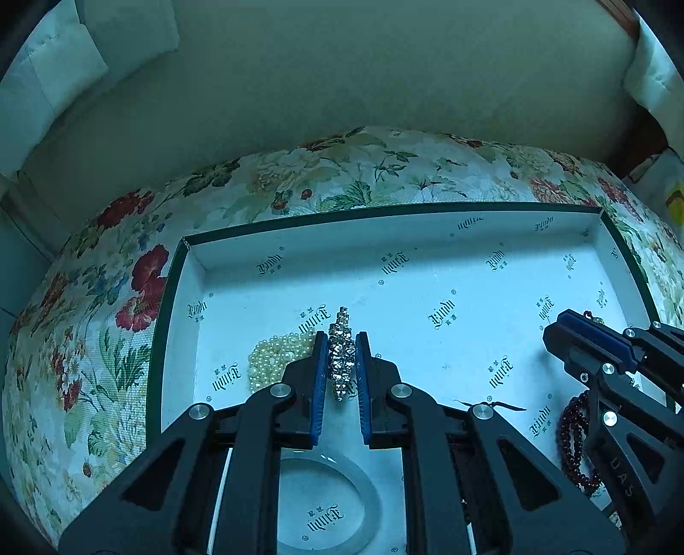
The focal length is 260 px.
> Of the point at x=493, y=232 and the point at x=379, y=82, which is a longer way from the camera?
the point at x=379, y=82
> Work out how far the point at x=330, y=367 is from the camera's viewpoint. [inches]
4.7 inches
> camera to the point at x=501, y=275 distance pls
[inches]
5.9 inches
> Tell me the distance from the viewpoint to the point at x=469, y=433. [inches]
2.4 inches
